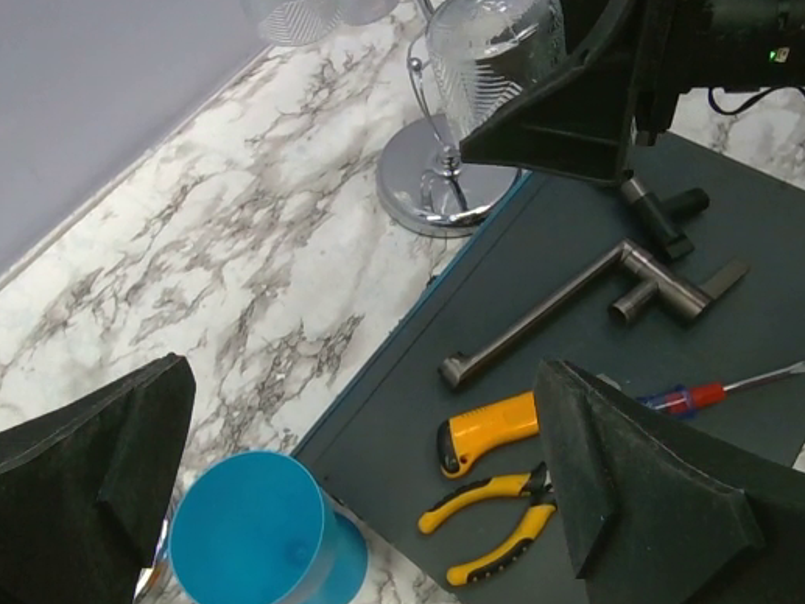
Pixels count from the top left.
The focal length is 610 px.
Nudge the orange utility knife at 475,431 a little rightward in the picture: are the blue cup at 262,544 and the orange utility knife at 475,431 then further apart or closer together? further apart
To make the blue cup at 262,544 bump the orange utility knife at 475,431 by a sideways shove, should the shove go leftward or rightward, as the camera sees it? rightward
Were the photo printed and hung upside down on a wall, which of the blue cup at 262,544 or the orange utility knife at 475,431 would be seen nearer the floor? the orange utility knife
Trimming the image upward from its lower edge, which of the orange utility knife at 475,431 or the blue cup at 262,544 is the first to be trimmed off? the blue cup
